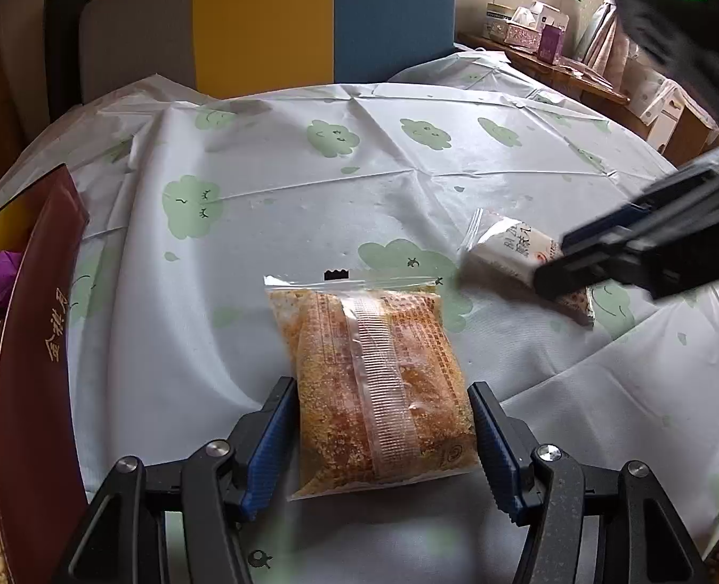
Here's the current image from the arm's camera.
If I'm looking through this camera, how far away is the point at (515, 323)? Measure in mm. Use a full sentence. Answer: The estimated depth of the point at (515, 323) from the camera is 150 mm.
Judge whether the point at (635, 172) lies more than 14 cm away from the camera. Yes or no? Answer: yes
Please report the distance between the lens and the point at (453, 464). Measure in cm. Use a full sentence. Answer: Measured from the camera, the point at (453, 464) is 9.3 cm away.
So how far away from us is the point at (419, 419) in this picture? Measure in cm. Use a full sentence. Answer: Seen from the camera, the point at (419, 419) lies at a depth of 9.4 cm.
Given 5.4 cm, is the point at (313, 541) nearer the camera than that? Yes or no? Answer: no
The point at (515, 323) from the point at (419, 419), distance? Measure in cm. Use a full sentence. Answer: As the crow flies, the point at (515, 323) to the point at (419, 419) is 8.5 cm.
